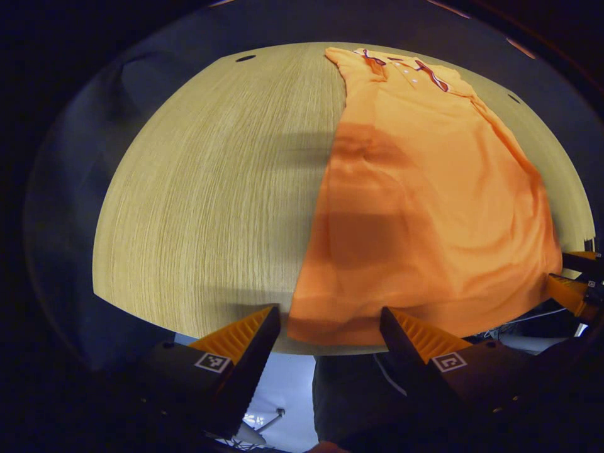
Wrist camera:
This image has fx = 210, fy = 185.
Input: I want to know how far the round table @ (201,208) is from the camera.
Output: roughly 0.179 m
Input: Check whether the spot at (276,329) lies at a greater depth than the spot at (182,163).
Output: no
Input: is the spot at (419,180) further away than 0.08 m from cam
Output: yes
Input: What's the range from the camera to the spot at (489,160)?
Output: roughly 0.146 m
Input: Distance of the spot at (356,243) from the lens?
Output: roughly 0.146 m
Input: Let me know the depth of the spot at (400,208).
Output: roughly 0.149 m
